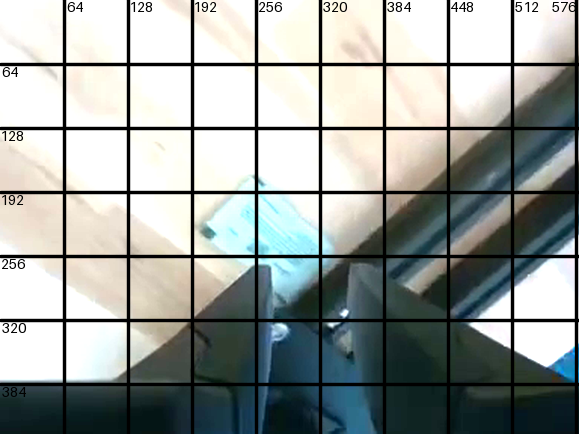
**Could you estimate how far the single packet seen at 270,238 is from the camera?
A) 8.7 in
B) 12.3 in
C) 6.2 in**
A)

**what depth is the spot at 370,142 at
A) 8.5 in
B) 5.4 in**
A)

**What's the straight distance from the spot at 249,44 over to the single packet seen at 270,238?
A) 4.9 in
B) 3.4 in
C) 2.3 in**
B)

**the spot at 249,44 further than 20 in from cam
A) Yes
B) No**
B)

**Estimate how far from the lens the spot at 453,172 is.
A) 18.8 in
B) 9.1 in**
B)

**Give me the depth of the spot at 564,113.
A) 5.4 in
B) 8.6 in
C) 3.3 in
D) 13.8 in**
B)

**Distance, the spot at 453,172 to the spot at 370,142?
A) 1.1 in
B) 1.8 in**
B)

